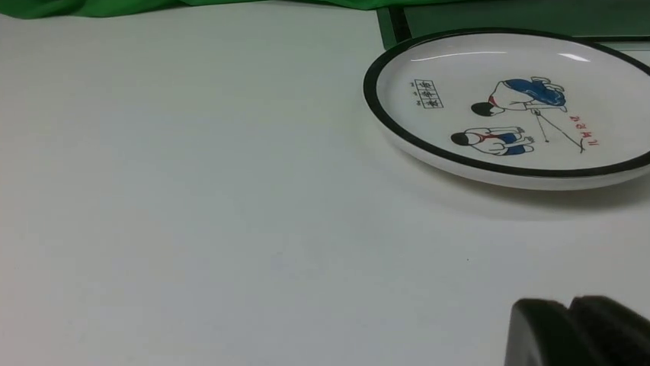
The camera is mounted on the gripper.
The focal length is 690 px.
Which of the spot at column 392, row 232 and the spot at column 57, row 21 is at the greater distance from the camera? spot at column 57, row 21
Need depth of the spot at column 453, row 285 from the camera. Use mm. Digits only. 322
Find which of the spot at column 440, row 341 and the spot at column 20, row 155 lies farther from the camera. spot at column 20, row 155
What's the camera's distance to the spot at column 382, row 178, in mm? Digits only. 391
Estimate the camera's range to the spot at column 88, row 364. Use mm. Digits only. 283
